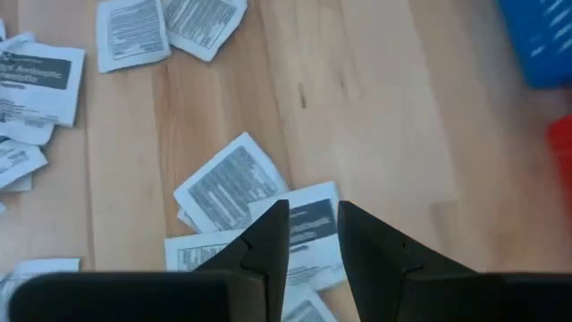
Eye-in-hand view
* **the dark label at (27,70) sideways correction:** 17 centimetres left
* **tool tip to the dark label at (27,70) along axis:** 9 centimetres
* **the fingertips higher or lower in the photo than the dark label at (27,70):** lower
